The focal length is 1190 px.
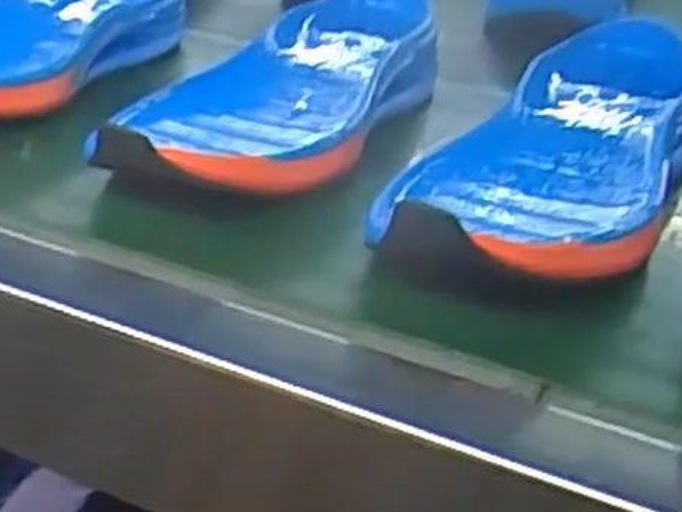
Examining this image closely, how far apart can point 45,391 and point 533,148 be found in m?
0.240

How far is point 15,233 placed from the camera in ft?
1.555

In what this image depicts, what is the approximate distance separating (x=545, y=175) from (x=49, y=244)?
0.711ft

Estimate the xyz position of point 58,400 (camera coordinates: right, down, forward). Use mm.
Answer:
(-108, 55, 443)

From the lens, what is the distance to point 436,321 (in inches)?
18.17

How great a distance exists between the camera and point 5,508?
80.4 cm

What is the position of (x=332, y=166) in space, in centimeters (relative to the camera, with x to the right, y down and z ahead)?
(-0.5, -3.9, 52.2)

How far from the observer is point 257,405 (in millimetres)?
403

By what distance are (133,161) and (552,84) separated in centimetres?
22.8

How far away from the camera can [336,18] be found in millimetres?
666

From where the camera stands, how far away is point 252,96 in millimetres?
576

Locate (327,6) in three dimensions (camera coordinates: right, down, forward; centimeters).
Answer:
(-0.8, -13.8, 66.0)

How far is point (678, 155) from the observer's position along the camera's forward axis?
579 mm

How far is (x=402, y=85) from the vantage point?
61.3 cm

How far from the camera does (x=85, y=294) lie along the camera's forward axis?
43.5 centimetres
